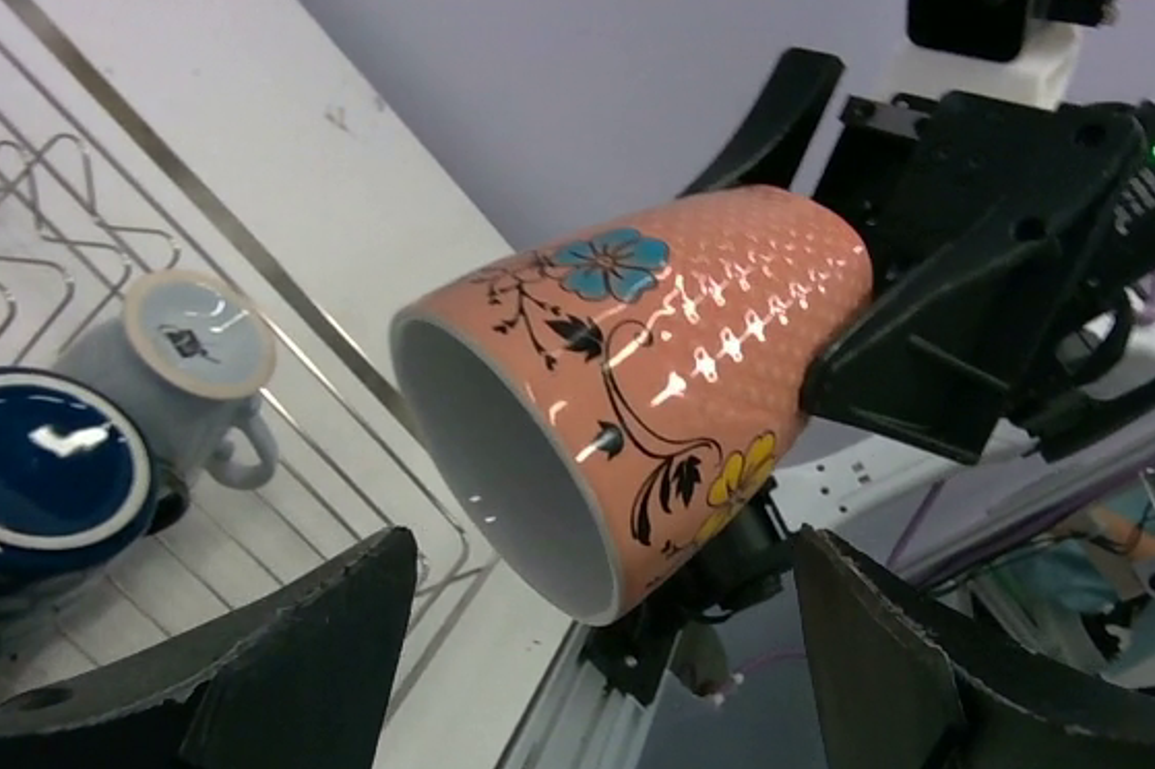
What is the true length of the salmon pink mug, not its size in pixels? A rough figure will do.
Approx. 12 cm.
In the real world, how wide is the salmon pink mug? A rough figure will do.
Approx. 7 cm.
